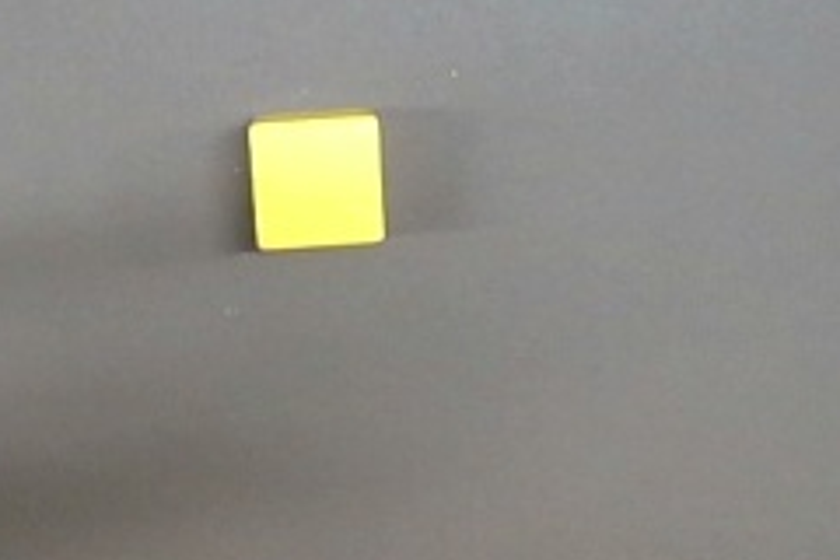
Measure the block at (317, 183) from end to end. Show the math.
Physical size ≈ 5.3 cm
Edge pixels: (312, 112), (322, 245)
Size in the image = √((322 - 312)² + (245 - 112)²) = 133 px
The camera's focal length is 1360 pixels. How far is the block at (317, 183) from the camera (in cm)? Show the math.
Depth = focal length · physical size / size in the image = 1360 · 5.3 / 133 = 54.2 cm
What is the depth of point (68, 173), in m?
0.573
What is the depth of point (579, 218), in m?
0.573
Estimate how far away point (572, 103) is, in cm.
56.2
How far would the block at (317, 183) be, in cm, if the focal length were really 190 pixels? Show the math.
Depth = focal length · physical size / size in the image = 190 · 5.3 / 133 = 7.6 cm
